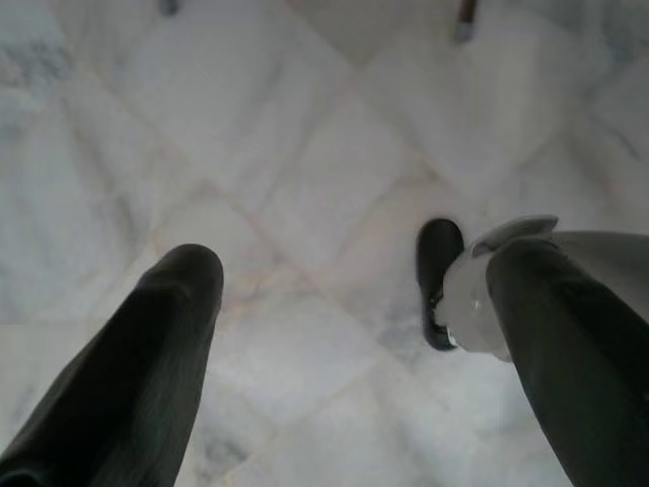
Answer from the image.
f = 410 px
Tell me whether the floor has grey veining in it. Yes, it does.
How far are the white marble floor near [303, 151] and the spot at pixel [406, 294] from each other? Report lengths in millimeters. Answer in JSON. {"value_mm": 257}
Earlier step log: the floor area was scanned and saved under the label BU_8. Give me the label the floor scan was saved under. BU_8
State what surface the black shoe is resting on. The black shoe is on the pale marble-look tiled floor.
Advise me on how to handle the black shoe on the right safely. Don't grab it while someone may be wearing it; keep the gripper clear and wait until it is free.
